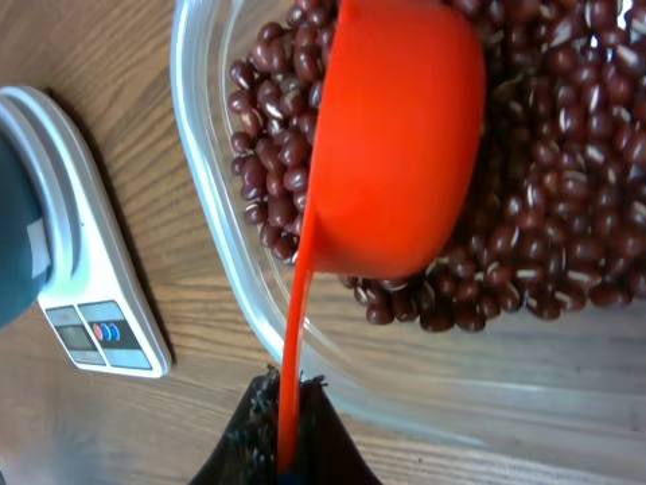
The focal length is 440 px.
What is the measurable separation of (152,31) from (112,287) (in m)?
0.156

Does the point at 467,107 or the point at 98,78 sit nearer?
the point at 467,107

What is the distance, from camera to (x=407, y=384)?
186mm

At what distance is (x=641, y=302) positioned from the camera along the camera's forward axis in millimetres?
129

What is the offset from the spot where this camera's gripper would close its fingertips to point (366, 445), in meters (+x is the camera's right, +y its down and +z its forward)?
(0.027, 0.063, 0.116)

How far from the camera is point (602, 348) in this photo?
13.8 cm

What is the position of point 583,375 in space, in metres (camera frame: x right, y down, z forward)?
(0.083, 0.042, 0.144)

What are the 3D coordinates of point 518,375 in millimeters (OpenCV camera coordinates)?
(68, 46, 156)

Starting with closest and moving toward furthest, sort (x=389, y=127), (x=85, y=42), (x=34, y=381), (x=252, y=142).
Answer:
(x=389, y=127) → (x=252, y=142) → (x=85, y=42) → (x=34, y=381)

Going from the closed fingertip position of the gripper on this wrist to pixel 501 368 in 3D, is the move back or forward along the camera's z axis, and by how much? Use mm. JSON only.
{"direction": "forward", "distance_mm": 65}

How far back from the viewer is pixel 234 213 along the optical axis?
0.111 metres

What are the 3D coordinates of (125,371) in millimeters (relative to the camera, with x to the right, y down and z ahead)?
(-146, 95, 315)

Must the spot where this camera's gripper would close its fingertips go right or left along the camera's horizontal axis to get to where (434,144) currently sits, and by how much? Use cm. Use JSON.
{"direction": "right", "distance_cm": 2.8}

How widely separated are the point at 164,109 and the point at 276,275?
0.153m

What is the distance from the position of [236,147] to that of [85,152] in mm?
204

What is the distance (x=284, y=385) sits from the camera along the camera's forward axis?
0.242ft

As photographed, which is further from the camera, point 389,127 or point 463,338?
point 463,338

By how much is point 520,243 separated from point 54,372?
0.516 meters

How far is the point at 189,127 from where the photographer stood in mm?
105

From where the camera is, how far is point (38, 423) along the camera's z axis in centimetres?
57.4

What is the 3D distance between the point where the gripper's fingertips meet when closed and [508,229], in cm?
6.6

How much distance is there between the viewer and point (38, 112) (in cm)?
26.0

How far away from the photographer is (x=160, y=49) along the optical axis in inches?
8.42

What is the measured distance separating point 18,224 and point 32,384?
403 mm

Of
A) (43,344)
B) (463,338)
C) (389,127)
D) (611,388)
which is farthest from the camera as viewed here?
(43,344)

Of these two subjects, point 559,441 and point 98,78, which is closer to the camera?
point 559,441
